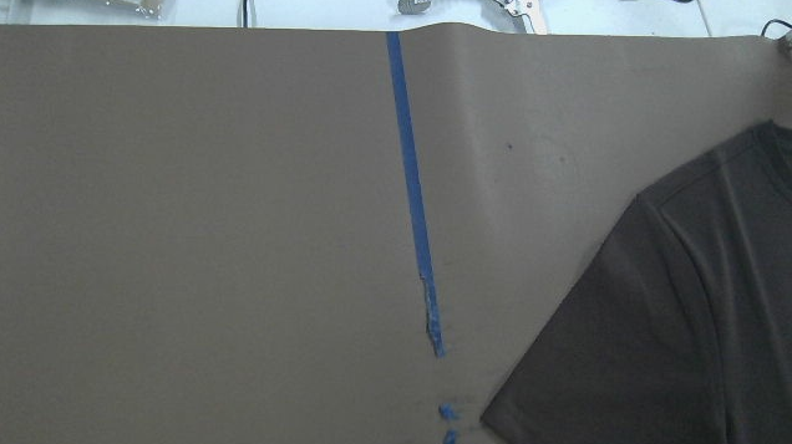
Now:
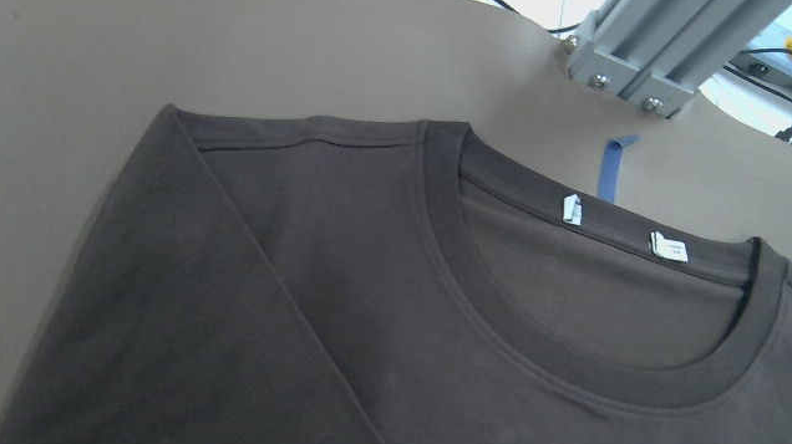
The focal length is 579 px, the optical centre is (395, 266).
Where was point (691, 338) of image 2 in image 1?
out of view
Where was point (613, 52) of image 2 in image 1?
out of view
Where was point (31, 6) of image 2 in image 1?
[534, 192]
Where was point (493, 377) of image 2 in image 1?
out of view
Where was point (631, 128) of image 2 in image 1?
out of view
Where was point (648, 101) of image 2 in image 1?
out of view
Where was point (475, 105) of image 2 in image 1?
out of view
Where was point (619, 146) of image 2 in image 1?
out of view
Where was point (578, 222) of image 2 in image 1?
out of view
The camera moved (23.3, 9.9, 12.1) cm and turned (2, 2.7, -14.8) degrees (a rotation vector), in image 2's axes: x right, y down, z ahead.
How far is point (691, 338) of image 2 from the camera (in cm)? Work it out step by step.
Match in image 1: out of view, so can't triangulate
Depth by eye ≈ 27.5 cm
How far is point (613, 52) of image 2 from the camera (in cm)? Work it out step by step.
Match in image 1: out of view, so can't triangulate
Depth by eye ≈ 29.6 cm
